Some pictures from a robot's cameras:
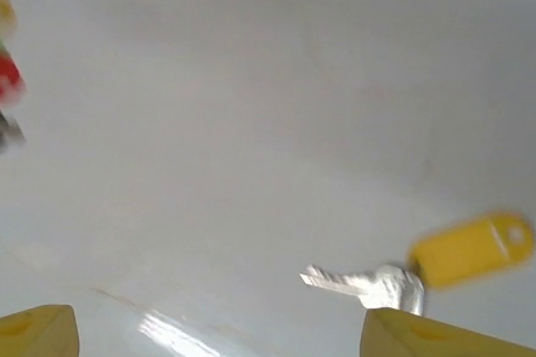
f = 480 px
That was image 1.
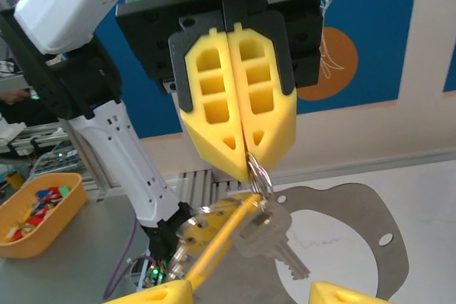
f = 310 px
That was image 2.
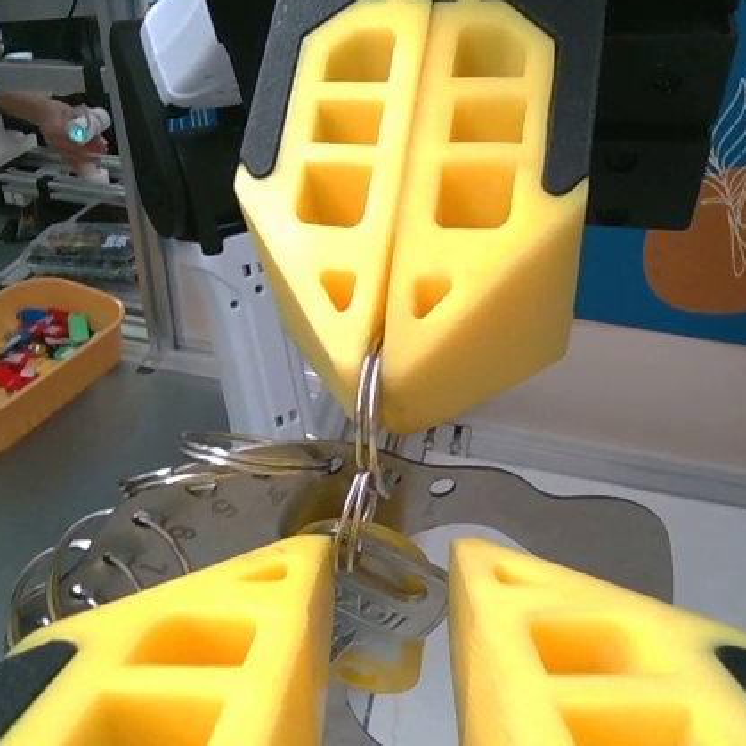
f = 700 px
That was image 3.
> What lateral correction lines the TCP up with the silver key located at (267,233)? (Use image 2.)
0.3 in to the right
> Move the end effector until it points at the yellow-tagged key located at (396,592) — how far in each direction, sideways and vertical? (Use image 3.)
0.0 in to the right, then 0.2 in down
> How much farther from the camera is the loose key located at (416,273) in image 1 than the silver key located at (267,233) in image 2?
3.0 in
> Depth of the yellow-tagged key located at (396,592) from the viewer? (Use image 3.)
3.8 in
